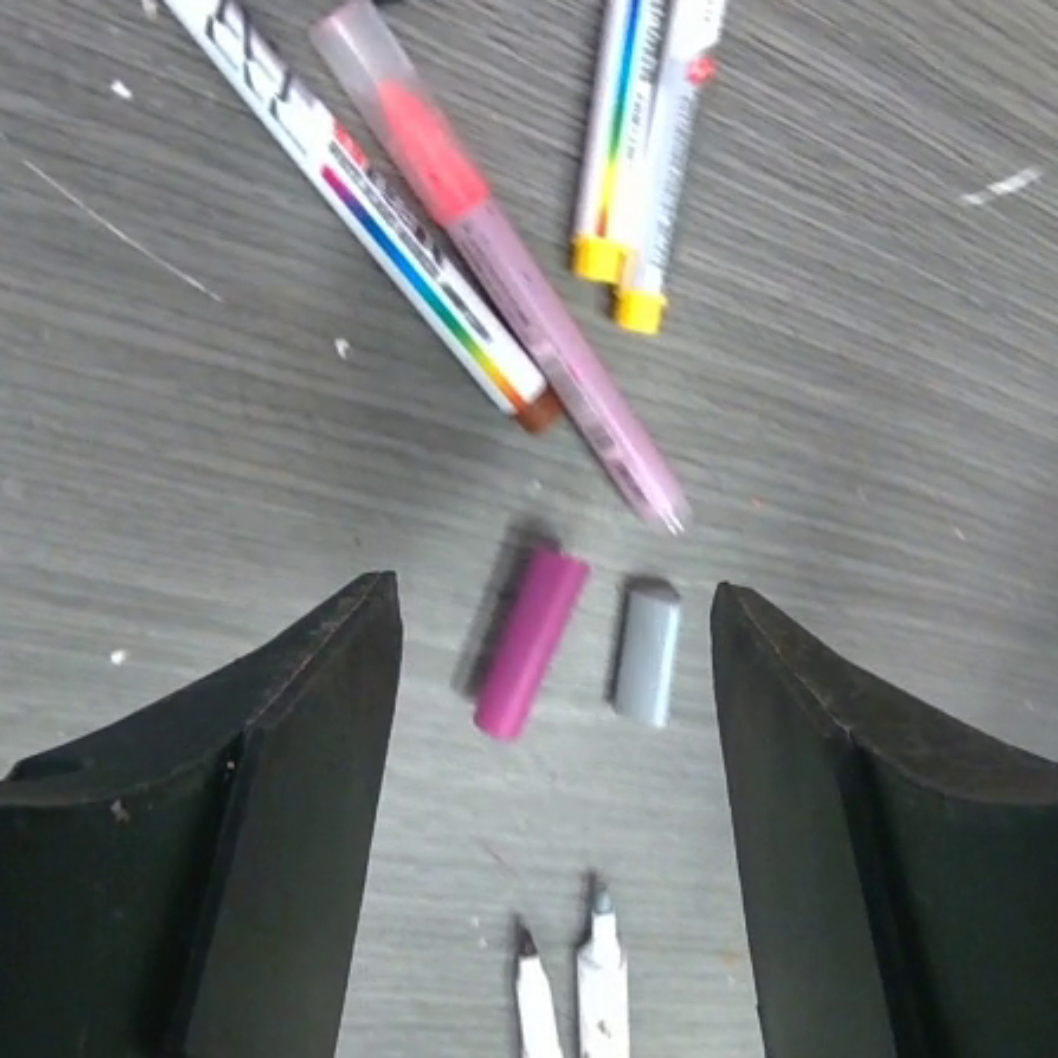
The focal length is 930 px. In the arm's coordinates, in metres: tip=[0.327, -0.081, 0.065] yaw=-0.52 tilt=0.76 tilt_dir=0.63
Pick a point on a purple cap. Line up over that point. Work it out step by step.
Purple cap: pixel (552, 583)
Going straight down, the gripper lands at: (470, 530)
Offset right in the picture ≈ 0.015 m
Offset up in the picture ≈ -0.010 m
Picture right, in the arm's axes = (cos(yaw), sin(yaw)) = (cos(-0.52), sin(-0.52)) = (0.868, -0.497)
Picture up, in the arm's axes = (-sin(yaw), cos(yaw)) = (0.497, 0.868)
Move = offset right · picture right + offset up · picture up = 0.015 · (0.868, -0.497) + (-0.010) · (0.497, 0.868) = (0.008, -0.016) m
Goal = tip + move = (0.327, -0.081) + (0.008, -0.016) = (0.335, -0.097) m
Distance to move = √(0.008² + (-0.016)²) = 0.018 m
Lined up before moving (within 0.02 m)? 0.018 < 0.02, so yes
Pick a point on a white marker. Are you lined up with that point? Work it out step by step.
White marker: pixel (600, 962)
Going straight down, the gripper lands at: (470, 530)
Offset right in the picture ≈ 0.032 m
Offset up in the picture ≈ -0.112 m
Picture right, in the arm's axes = (cos(yaw), sin(yaw)) = (cos(-0.52), sin(-0.52)) = (0.868, -0.497)
Picture up, in the arm's axes = (-sin(yaw), cos(yaw)) = (0.497, 0.868)
Move = offset right · picture right + offset up · picture up = 0.032 · (0.868, -0.497) + (-0.112) · (0.497, 0.868) = (-0.028, -0.113) m
Goal = tip + move = (0.327, -0.081) + (-0.028, -0.113) = (0.299, -0.194) m
Distance to move = √((-0.028)² + (-0.113)²) = 0.116 m
Lined up (within 0.02 m)? 0.116 ≥ 0.02, so no
